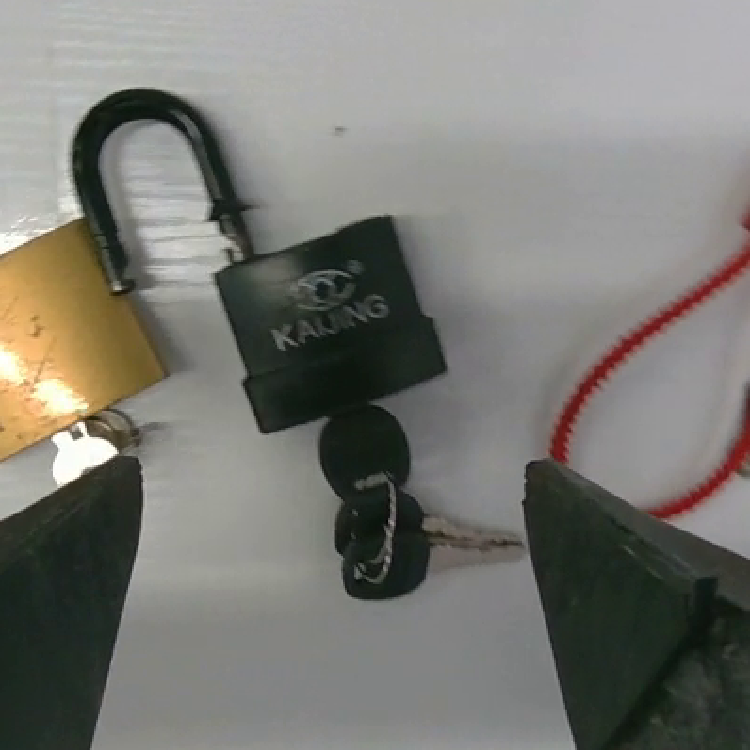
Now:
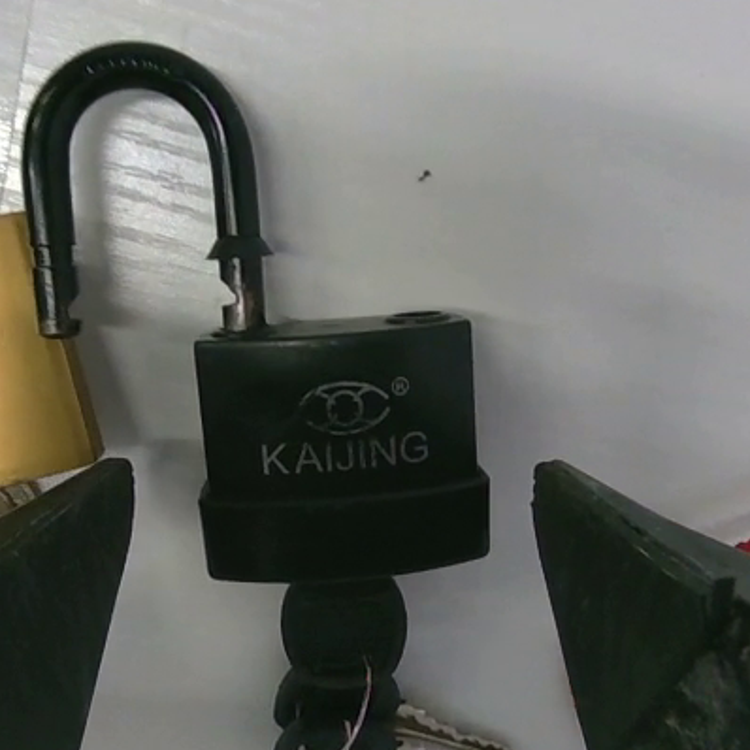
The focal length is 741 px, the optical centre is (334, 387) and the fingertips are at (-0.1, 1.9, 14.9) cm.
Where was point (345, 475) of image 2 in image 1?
[335, 336]
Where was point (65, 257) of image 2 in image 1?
[114, 239]
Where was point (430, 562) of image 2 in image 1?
[407, 383]
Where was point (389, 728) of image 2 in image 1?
[421, 537]
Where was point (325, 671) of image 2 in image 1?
[359, 491]
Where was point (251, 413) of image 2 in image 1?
[261, 310]
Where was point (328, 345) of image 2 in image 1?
[302, 252]
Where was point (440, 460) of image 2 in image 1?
[396, 312]
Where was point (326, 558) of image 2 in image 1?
[336, 396]
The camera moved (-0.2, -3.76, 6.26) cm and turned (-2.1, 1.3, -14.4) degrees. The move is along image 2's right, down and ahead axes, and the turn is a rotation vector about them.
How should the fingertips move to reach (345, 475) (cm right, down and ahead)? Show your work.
Same point in image 1: (335, 336)
Lens distortion: small
Corrected for the turn = (335, 336) rotated by (2.1, -1.3, 14.4) degrees = (334, 309)
Shift in y = 309 - 475 = -166 px
Pixels from centre = 309 - 387 = -78 px
Depth = (focal length * move down - pixels from centre * move ahead) / shift = (741 * (-3.76) - (-78) * 6.26) / (-166) = (-2786.16 - (-488.28)) / (-166) = -2297.88 / (-166) = 13.8 cm
Right of the camera = (x - centre x) * depth / focal length = (345 - 334) * 13.8 / 741 = 0.2 cm
Down from the camera = (y - centre y) * depth / focal length = (475 - 387) * 13.8 / 741 = 1.6 cm
Offset = (right, down, depth) - fingertips = (0.2, 1.6, 13.8) - (-0.1, 1.9, 14.9) = (0.3, -0.3, -1.1) cm
Between the fingers? yes
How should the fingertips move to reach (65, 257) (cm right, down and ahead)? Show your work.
Same point in image 1: (114, 239)
Lens distortion: small
Corrected for the turn = (114, 239) rotated by (2.1, -1.3, 14.4) degrees = (142, 157)
Shift in y = 157 - 257 = -100 px
Pixels from centre = 157 - 387 = -230 px
Depth = (focal length * move down - pixels from centre * move ahead) / shift = (741 * (-3.76) - (-230) * 6.26) / (-100) = (-2786.16 - (-1439.8)) / (-100) = -1346.36 / (-100) = 13.5 cm
Right of the camera = (x - centre x) * depth / focal length = (65 - 334) * 13.5 / 741 = -4.9 cm
Down from the camera = (y - centre y) * depth / focal length = (257 - 387) * 13.5 / 741 = -2.4 cm
Offset = (right, down, depth) - fingertips = (-4.9, -2.4, 13.5) - (-0.1, 1.9, 14.9) = (-4.8, -4.3, -1.4) cm
Between the fingers? no
